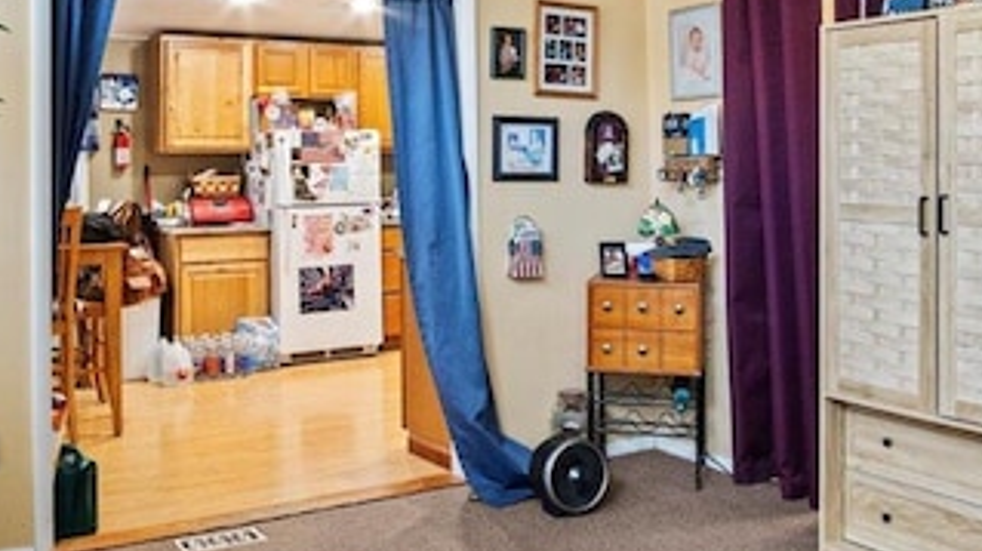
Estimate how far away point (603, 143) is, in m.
4.410
